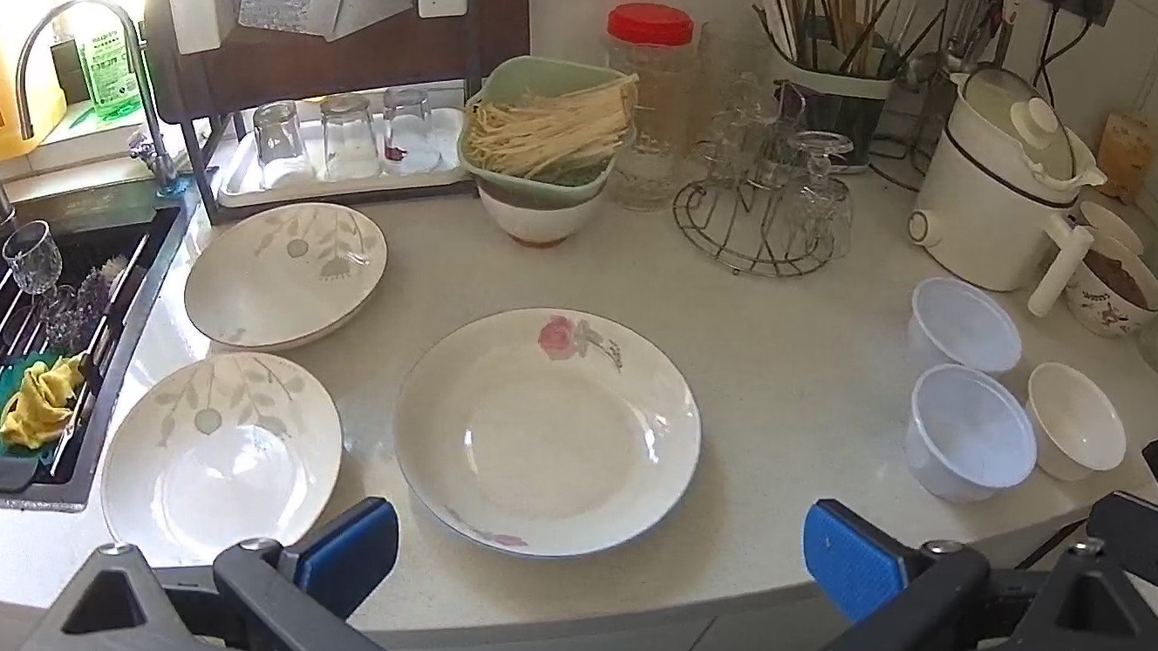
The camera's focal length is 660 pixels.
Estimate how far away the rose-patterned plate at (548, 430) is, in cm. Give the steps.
Real span ~ 20.4 cm
Edge pixels: (393, 433), (702, 433)
Apparent span = 702 - 393 = 309 px
Distance = focal length * real span / apparent span = 660 * 20.4 / 309 = 43.6 cm
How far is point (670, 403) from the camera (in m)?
0.46
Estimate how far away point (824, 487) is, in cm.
44.9
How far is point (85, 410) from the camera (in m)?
0.46
